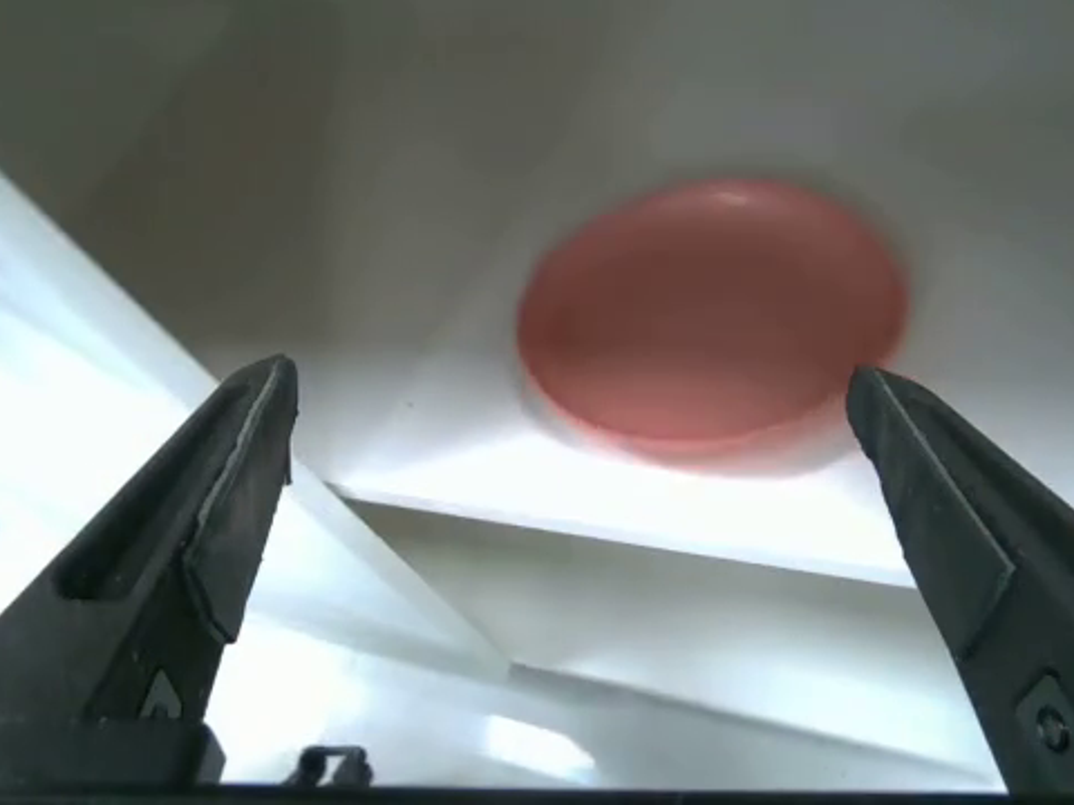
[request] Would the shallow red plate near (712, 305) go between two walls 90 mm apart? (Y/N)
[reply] N
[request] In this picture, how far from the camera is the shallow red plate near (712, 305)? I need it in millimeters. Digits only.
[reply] 372
